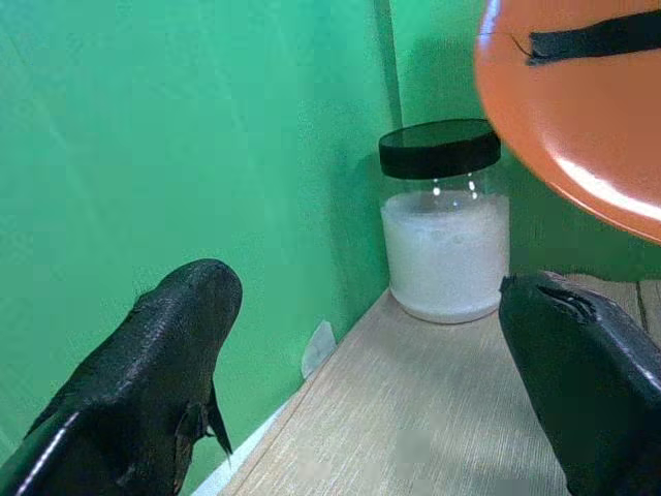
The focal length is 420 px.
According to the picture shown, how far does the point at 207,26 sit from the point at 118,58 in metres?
0.064

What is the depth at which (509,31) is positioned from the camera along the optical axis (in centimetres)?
24.5

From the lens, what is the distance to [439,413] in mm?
287

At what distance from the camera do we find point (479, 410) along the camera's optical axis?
0.922 feet

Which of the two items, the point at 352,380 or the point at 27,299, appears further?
the point at 352,380

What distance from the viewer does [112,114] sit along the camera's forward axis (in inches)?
8.72

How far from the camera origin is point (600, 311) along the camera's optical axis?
7.1 centimetres

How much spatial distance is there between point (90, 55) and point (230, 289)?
189mm

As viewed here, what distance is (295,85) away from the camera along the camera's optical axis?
319 millimetres

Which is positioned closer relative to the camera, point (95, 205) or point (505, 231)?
point (95, 205)

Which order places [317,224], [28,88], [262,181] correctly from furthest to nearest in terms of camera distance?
[317,224]
[262,181]
[28,88]

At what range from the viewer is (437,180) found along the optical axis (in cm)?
32.2

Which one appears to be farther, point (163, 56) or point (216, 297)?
point (163, 56)

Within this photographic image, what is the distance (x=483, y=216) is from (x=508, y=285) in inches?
10.53

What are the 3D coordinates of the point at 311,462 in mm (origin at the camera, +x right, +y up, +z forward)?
(-15, -138, 271)

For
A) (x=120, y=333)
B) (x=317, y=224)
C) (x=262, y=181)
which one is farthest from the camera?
(x=317, y=224)

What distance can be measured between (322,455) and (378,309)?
0.542 feet

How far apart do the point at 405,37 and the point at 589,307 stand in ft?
1.228

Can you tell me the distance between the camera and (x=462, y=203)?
334 mm

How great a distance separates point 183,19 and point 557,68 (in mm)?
221

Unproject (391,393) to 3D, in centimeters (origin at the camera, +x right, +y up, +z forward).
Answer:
(4.3, -10.8, 31.2)

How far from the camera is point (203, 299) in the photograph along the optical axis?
8.0cm

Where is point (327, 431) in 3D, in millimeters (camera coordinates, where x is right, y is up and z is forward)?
(-4, -127, 291)
